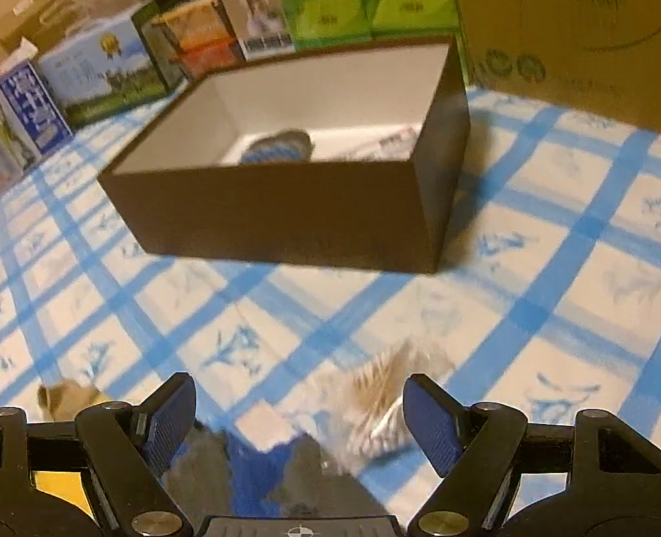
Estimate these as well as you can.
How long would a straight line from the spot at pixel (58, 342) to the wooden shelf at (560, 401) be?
Can't see any wooden shelf.

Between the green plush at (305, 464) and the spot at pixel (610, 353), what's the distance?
Green plush not found.

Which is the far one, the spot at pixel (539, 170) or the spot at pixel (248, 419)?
The spot at pixel (539, 170).

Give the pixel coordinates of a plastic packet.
(383, 389)

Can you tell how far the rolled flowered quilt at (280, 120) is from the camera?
Can't see any rolled flowered quilt.

